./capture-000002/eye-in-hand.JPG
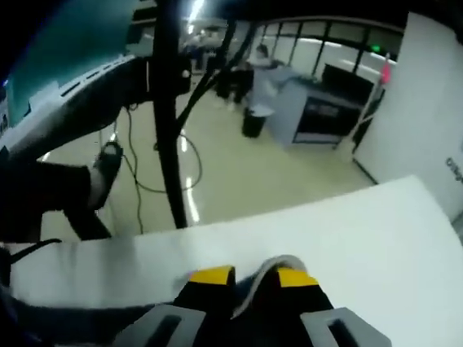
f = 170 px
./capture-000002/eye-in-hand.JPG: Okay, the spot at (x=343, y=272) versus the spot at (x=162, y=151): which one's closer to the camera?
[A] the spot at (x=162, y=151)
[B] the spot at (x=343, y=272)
B
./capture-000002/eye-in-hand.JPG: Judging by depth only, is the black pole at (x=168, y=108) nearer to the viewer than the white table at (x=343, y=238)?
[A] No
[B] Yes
A
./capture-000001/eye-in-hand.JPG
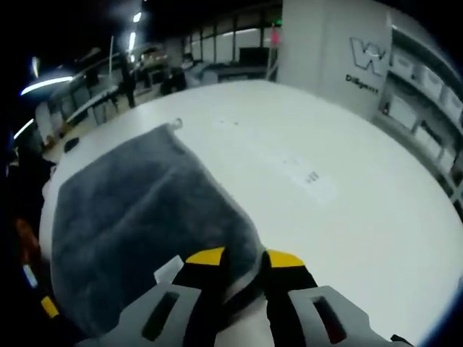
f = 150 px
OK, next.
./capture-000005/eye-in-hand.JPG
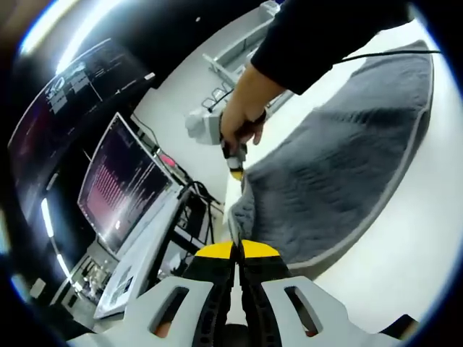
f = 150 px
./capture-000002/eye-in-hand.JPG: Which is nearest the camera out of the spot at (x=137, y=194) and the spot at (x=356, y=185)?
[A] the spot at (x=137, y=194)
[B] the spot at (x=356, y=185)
A
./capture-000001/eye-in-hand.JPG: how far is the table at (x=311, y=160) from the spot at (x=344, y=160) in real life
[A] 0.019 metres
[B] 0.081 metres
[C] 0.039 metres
B
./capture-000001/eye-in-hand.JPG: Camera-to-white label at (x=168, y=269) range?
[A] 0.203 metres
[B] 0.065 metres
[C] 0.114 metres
C
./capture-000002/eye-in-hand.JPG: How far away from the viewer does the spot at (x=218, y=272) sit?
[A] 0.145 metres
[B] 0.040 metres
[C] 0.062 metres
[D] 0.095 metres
D
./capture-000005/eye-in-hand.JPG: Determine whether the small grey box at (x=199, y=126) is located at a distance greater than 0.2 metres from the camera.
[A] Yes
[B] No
A
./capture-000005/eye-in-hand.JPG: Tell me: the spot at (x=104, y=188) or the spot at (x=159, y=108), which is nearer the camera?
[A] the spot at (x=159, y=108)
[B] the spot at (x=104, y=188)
B
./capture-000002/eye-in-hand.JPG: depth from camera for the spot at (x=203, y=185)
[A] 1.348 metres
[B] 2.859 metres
A
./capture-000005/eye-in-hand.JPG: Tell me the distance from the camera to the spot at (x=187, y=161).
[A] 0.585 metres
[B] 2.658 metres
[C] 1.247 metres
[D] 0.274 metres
B
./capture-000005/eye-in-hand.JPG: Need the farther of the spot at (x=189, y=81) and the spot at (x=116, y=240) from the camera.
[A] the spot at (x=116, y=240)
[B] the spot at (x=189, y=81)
B
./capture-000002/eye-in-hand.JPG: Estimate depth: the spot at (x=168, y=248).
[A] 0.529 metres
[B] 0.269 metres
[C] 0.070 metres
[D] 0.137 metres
D
